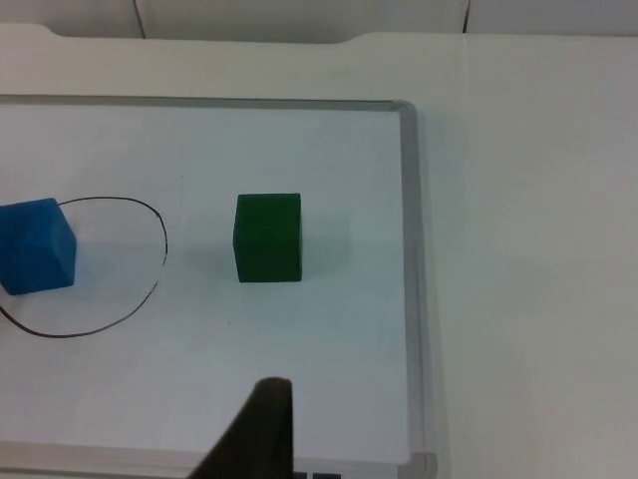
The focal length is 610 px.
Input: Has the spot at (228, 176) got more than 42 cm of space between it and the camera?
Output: Yes.
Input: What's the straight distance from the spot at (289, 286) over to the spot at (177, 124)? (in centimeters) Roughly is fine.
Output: Roughly 24 cm in a straight line.
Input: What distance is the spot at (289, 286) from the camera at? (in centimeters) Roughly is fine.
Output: I'd estimate 47 cm.
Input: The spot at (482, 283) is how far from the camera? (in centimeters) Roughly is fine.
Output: It's roughly 47 cm from the lens.
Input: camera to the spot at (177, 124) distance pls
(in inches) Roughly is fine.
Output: Approximately 24 in.
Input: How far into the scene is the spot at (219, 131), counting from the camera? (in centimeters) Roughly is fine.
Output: I'd say 60 cm.
